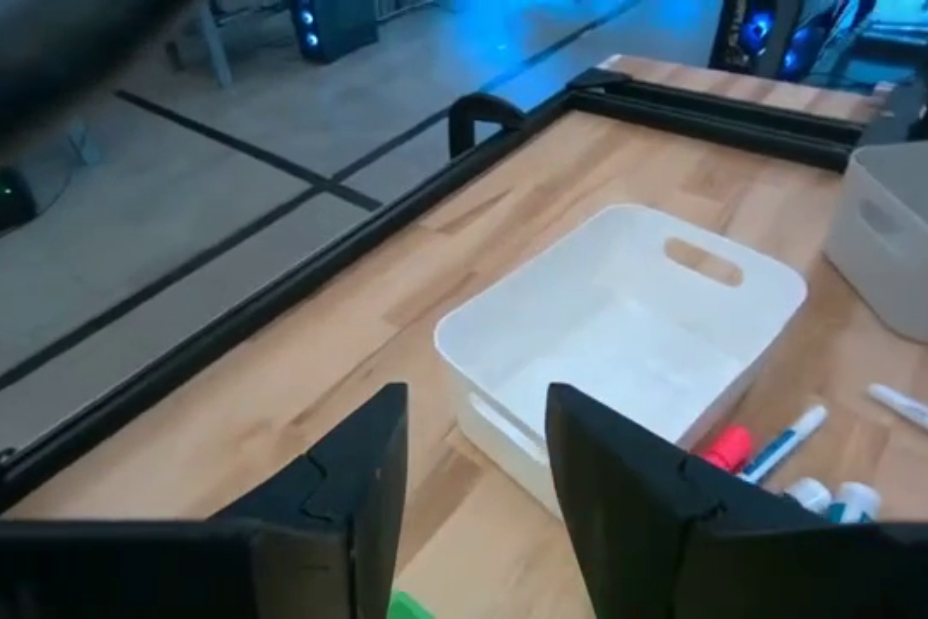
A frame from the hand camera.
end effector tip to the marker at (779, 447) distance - 303 mm
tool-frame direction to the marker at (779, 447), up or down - down
